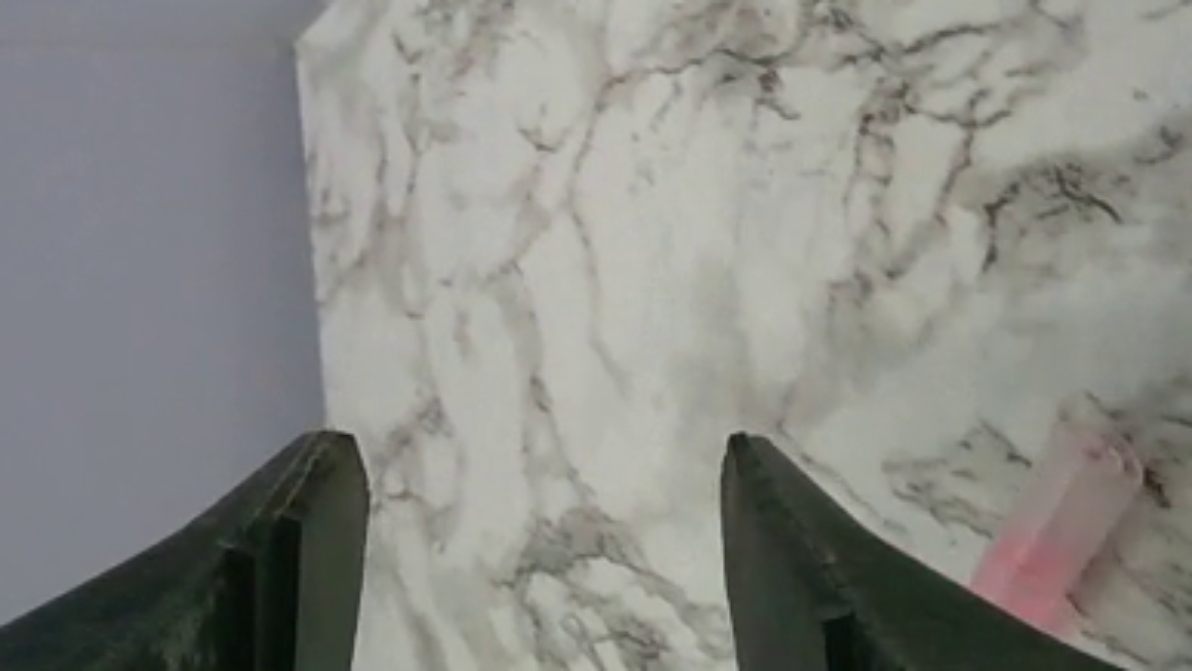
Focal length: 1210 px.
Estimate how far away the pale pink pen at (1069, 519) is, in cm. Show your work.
True size ~ 1.4 cm
Endpoints: (1022, 492), (1108, 541)
Size in the image = sqrt((1108 - 1022)**2 + (541 - 492)**2) = 99 px
Depth = focal length * true size / size in the image = 1210 * 1.4 / 99 = 17.1 cm
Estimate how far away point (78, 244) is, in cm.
57.9
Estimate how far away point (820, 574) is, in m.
0.10
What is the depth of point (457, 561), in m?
0.42
